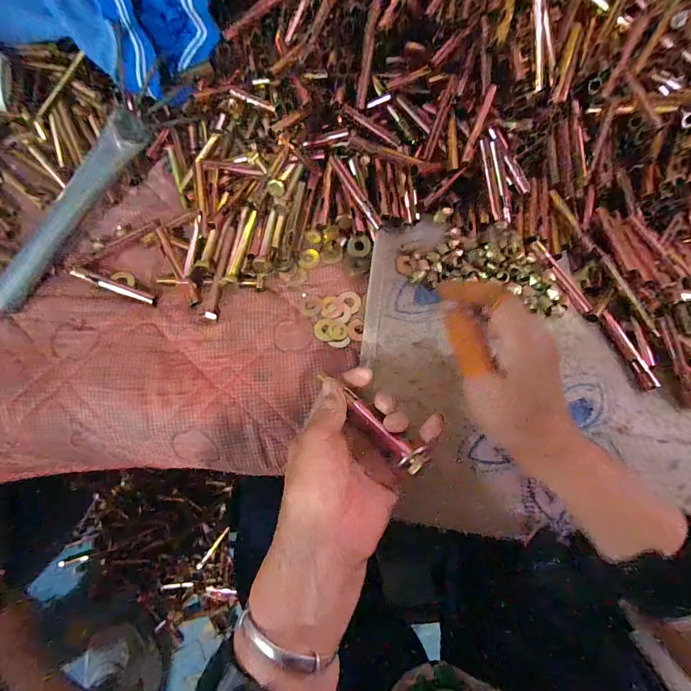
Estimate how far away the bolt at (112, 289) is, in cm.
34.0
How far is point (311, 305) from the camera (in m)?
0.344
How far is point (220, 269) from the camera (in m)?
0.343
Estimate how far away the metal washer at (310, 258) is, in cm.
37.0
